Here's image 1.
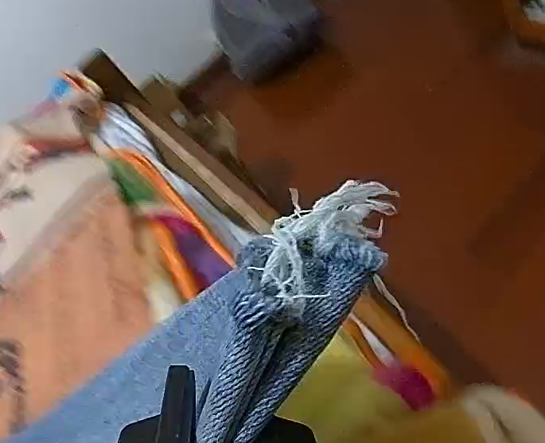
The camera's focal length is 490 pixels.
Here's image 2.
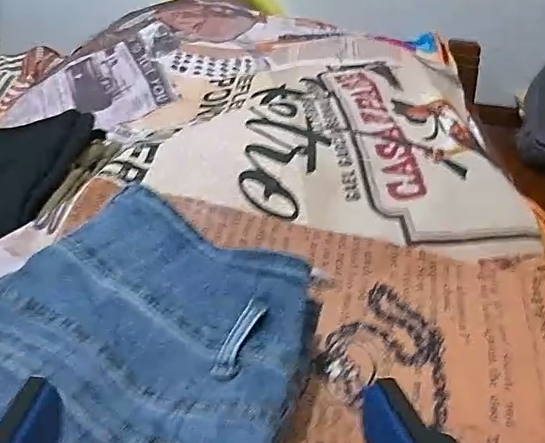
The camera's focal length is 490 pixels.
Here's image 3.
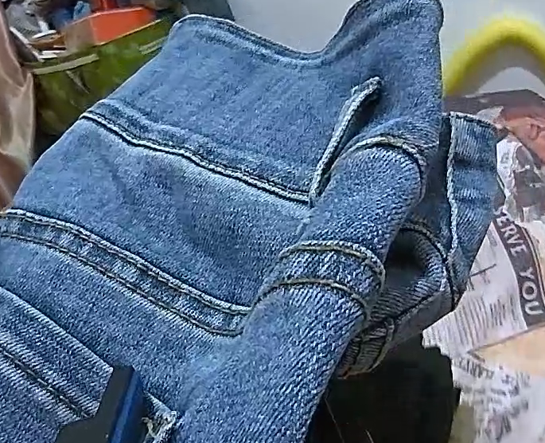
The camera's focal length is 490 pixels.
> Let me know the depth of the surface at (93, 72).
Around 1.435 m
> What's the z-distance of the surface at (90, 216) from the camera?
Around 0.144 m
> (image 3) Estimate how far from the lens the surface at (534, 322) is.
Around 0.385 m
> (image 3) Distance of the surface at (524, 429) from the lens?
Around 0.263 m
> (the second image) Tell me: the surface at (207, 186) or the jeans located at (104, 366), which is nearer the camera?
The jeans located at (104, 366)
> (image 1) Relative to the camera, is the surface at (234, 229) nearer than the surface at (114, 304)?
No
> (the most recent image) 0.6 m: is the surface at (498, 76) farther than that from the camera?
Yes
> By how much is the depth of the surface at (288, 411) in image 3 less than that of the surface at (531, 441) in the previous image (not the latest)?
0.175 m
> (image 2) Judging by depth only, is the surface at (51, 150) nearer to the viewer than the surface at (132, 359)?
No
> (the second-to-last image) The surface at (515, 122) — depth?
Around 1.615 m
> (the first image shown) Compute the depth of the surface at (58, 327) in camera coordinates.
Around 0.313 m
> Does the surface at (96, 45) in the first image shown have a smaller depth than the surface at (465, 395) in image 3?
No
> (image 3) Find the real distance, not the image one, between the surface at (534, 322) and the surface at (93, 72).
Around 1.426 m
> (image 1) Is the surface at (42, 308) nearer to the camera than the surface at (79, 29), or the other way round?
The surface at (42, 308)
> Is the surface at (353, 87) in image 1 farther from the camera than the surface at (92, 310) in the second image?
Yes
